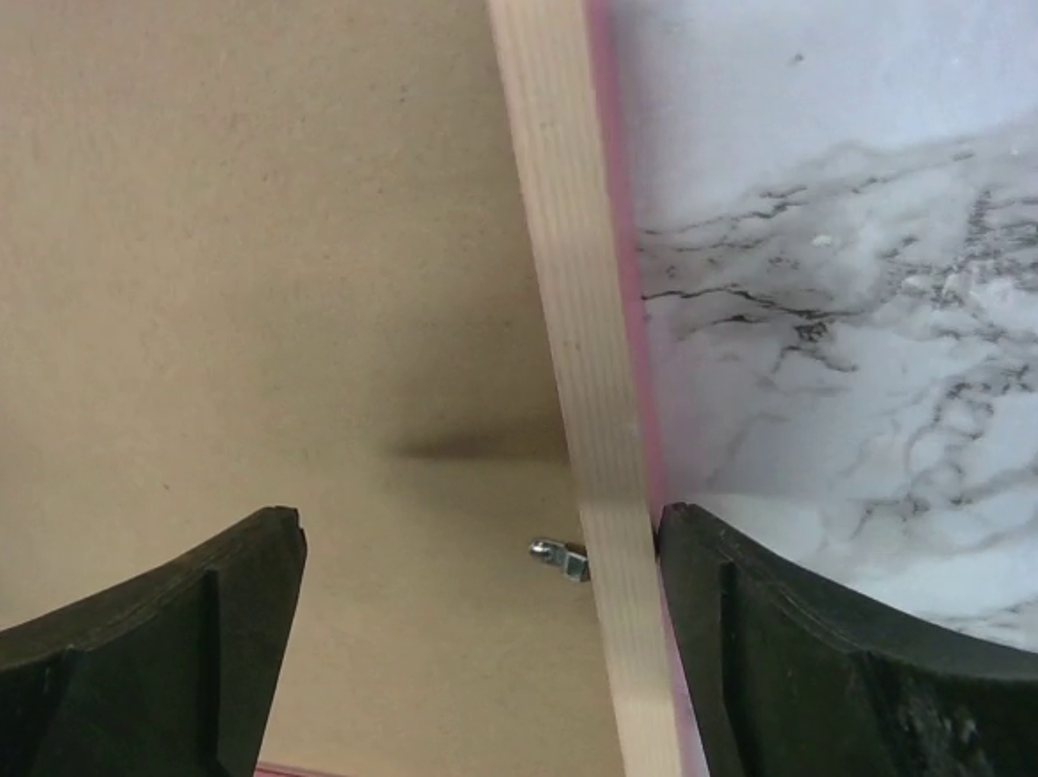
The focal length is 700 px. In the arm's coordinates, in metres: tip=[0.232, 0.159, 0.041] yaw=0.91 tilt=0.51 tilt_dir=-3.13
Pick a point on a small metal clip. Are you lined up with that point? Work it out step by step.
Small metal clip: at (549, 550)
Spot straight below the gripper: (519, 463)
Error right in the picture ≈ 0.008 m
Error up in the picture ≈ -0.024 m
Picture right, in the arm's axes = (cos(yaw), sin(yaw)) = (cos(0.91), sin(0.91)) = (0.614, 0.790)
Picture up, in the arm's axes = (-sin(yaw), cos(yaw)) = (-0.790, 0.614)
Move = error right × picture right + error up × picture up = 0.008 × (0.614, 0.790) + (-0.024) × (-0.790, 0.614) = (0.024, -0.008) m
Target = tip + move = (0.232, 0.159) + (0.024, -0.008) = (0.256, 0.151) m
Distance to move = √(0.024² + (-0.008)²) = 0.025 m
Lined up (within 0.02 m)? 0.025 ≥ 0.02, so no
